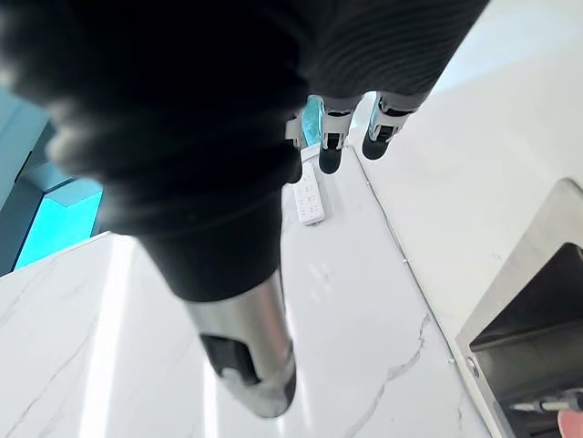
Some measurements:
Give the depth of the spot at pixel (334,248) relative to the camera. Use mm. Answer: approximately 656 millimetres
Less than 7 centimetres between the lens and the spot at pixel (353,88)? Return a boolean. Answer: false
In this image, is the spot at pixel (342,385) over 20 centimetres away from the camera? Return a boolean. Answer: true
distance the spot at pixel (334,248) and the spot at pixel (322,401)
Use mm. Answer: approximately 314 millimetres
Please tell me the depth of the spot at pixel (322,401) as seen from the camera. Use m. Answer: approximately 0.524 metres
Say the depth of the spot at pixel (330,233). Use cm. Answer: approximately 68.0 centimetres
